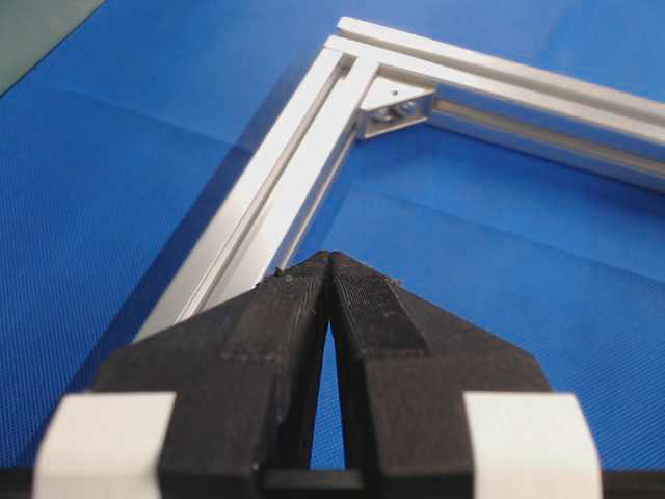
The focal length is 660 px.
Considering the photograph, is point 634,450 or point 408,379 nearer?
point 408,379

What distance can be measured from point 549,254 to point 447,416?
0.226m

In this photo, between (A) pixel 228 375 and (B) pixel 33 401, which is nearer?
(A) pixel 228 375

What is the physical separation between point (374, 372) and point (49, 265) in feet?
0.701

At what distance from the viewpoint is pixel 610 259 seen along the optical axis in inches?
10.94

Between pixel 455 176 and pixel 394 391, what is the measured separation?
0.240 metres

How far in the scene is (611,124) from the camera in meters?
0.295

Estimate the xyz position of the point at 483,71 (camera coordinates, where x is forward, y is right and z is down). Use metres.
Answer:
(0.310, 0.076, -0.082)

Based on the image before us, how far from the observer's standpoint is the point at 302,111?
11.23 inches

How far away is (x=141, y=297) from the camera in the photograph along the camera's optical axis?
250 mm

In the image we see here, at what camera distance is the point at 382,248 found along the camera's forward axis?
273 mm

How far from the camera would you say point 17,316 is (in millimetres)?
242

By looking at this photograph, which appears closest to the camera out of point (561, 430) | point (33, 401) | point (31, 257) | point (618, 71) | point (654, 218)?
point (561, 430)

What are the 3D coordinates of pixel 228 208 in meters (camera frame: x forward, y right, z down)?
(0.247, -0.035, -0.014)

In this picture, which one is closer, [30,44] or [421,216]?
[421,216]

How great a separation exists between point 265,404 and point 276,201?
0.189 metres

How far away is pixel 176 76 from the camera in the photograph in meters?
0.328

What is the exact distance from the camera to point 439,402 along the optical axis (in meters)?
0.069

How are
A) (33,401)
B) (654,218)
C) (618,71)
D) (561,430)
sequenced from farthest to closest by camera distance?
1. (618,71)
2. (654,218)
3. (33,401)
4. (561,430)

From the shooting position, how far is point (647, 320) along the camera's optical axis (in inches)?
10.26

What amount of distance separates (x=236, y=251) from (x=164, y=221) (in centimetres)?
4.5

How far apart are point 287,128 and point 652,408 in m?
0.177

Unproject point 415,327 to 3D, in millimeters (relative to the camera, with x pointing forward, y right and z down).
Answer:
(91, 13, 11)
